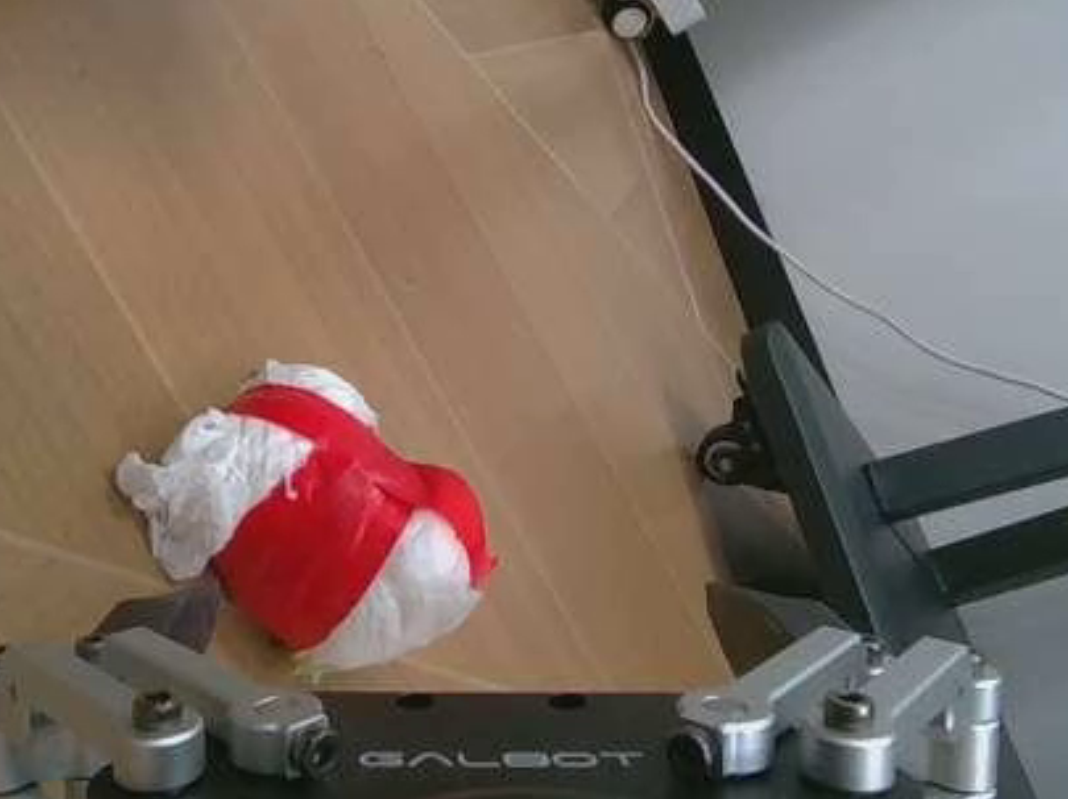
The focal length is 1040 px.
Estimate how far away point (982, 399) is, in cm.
98.7
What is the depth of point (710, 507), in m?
0.69
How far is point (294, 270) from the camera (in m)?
0.35
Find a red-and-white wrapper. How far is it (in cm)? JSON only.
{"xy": [309, 518], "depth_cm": 22.8}
